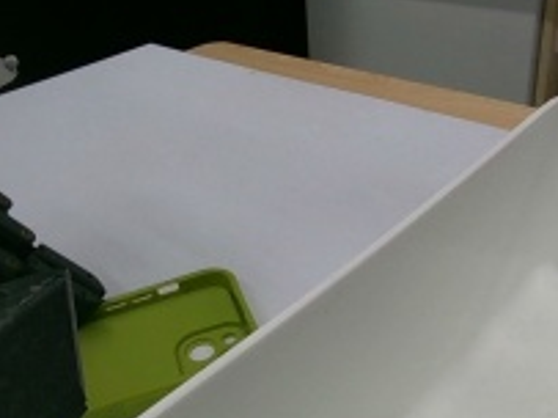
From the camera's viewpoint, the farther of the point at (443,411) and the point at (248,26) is the point at (248,26).
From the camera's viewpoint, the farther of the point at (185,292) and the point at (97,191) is the point at (97,191).
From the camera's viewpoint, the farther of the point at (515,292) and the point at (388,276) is the point at (515,292).
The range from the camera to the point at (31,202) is 43.6 cm.
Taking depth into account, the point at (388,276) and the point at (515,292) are 12.2 cm apart.
